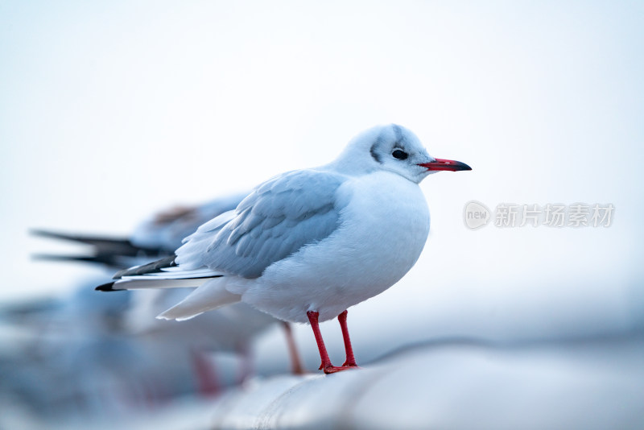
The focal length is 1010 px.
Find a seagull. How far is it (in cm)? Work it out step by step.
Pixel: (308, 240)
Endpoints: (96, 288), (469, 169)
Size in the image = sqrt((469 - 96)**2 + (288 - 169)**2) = 392 px
Physical size ~ 31.0 cm
Depth = focal length * physical size / size in the image = 1010 * 31.0 / 392 = 79.9 cm
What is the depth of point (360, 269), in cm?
76.7
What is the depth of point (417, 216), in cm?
78.4
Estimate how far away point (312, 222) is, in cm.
79.0
